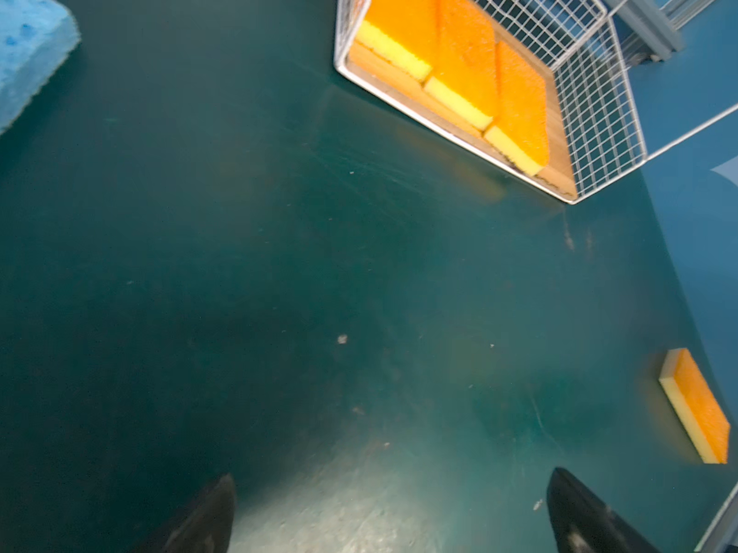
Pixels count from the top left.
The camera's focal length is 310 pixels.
Input: Work out how far point (643,487) is from the camera's viewpoint. Give it in meters.
Output: 0.270 m
Input: From the camera's point of view, how much farther is point (677,252) than point (604,255)? Give it in meters.
Output: 0.111 m
Input: farther from camera: point (276,314) or point (526,182)?
Output: point (526,182)
Input: What depth would a depth sensor at the camera report for point (249,223)? Give it in meters.
Output: 0.172 m
